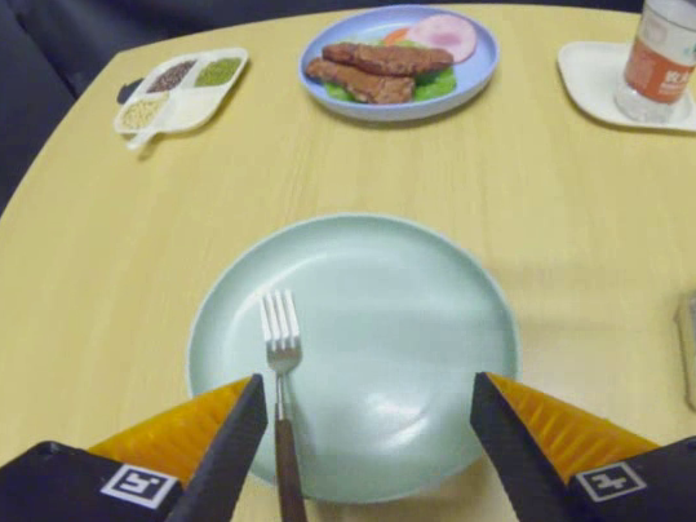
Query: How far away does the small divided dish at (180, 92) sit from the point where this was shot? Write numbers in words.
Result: Four hundred twenty-four millimetres
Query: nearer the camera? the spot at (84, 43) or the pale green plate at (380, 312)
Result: The pale green plate at (380, 312)
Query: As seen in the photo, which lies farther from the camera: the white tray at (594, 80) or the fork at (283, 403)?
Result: The white tray
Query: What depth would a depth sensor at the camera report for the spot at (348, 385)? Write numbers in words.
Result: Two hundred forty-five millimetres
